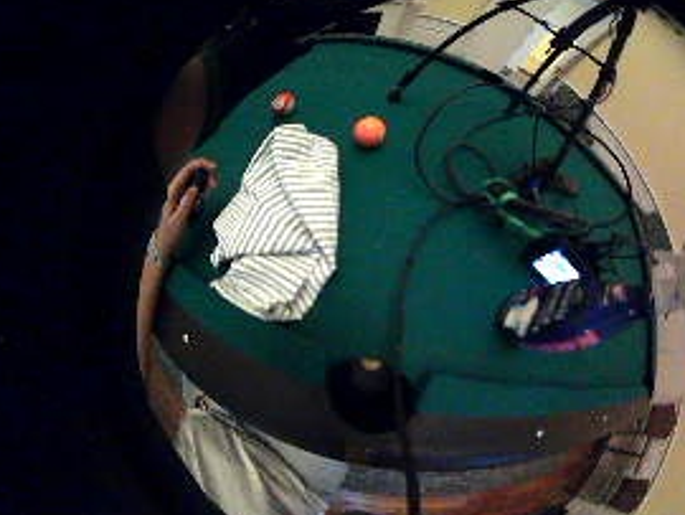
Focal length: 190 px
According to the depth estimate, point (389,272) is 28.7 cm from the camera.
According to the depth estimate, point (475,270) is 26.6 cm from the camera.
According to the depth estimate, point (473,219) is 29.4 cm from the camera.
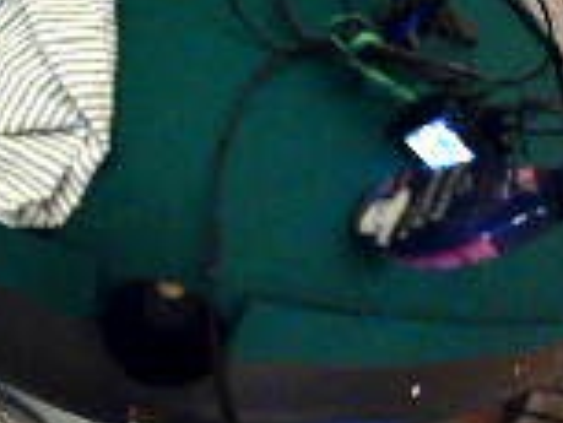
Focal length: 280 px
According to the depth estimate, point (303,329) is 26.9 cm from the camera.
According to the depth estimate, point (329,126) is 33.0 cm from the camera.
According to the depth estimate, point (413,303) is 34.8 cm from the camera.
